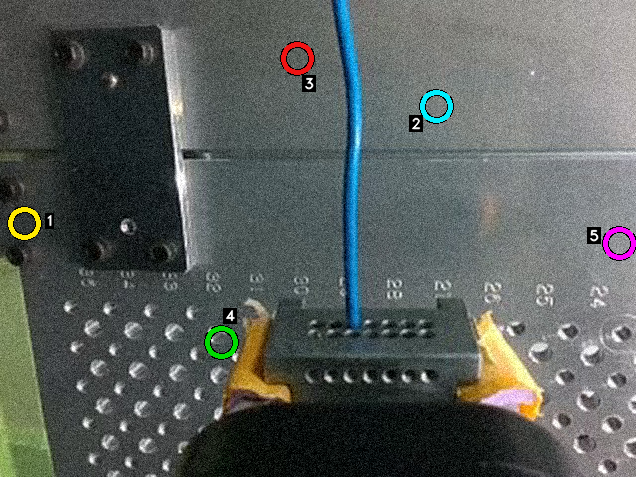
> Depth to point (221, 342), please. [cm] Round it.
27 cm
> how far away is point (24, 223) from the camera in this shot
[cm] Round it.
28 cm
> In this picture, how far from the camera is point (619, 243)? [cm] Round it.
22 cm
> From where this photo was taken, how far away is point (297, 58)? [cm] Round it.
23 cm
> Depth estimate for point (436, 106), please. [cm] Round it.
22 cm
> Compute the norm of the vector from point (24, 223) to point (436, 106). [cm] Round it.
19 cm
